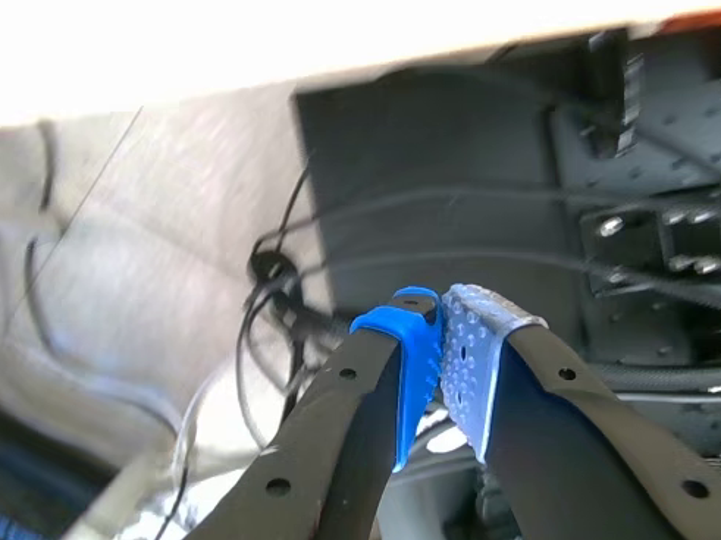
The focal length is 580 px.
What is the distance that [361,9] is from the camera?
130mm

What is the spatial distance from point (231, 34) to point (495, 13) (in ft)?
0.197

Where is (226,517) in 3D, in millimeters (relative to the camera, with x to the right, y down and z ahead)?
(-14, 27, 62)

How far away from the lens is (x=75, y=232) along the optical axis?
0.805 meters

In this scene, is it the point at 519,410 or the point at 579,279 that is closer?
the point at 519,410

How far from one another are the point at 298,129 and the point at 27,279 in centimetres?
62.3

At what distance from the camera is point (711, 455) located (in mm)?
372

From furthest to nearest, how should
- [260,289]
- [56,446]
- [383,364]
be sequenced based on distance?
[56,446], [260,289], [383,364]

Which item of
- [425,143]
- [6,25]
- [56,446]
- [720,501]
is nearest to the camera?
[720,501]

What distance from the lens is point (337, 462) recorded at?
71mm

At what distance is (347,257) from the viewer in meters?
0.354

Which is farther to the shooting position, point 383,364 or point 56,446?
point 56,446

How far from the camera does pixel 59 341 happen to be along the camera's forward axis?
2.654 ft

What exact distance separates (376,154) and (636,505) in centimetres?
30.4

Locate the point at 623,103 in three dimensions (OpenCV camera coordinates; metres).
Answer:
(0.156, -0.099, 0.335)

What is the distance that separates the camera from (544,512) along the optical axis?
89 mm

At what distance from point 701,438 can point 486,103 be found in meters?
0.266

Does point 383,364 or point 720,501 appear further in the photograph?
point 383,364

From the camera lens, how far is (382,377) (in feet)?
0.299

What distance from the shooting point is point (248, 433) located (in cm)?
83.2

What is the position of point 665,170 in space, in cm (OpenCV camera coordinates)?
(19.7, -6.4, 36.2)

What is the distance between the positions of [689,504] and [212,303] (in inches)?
31.59

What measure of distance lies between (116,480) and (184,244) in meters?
0.318
